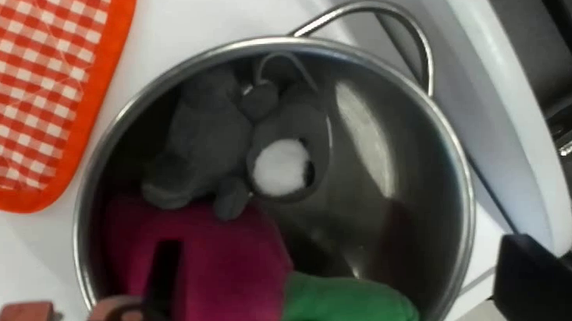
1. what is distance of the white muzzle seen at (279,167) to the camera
approx. 0.201 meters
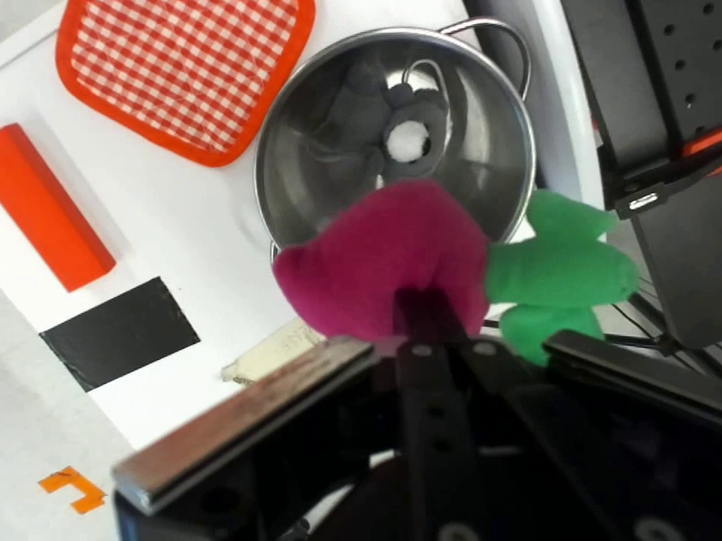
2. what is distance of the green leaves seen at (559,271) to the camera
approx. 0.168 meters
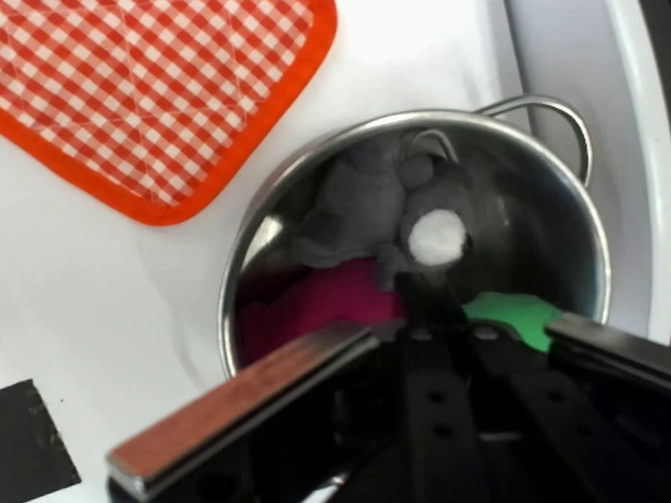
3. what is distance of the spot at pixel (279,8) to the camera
approx. 0.196 meters
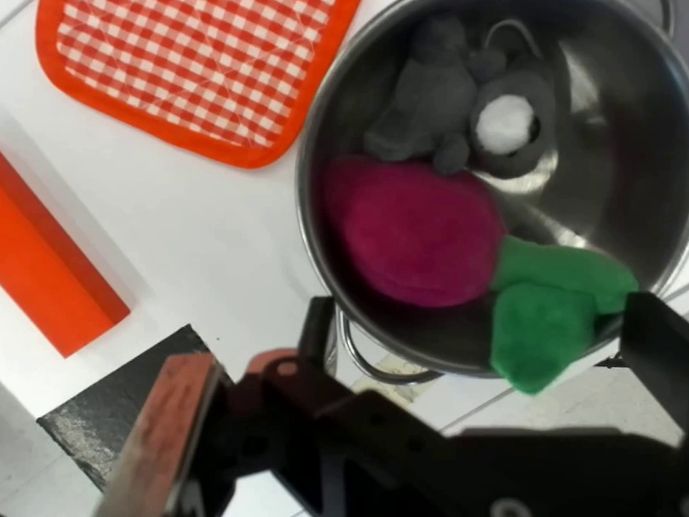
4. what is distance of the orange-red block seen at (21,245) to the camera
approx. 0.222 meters
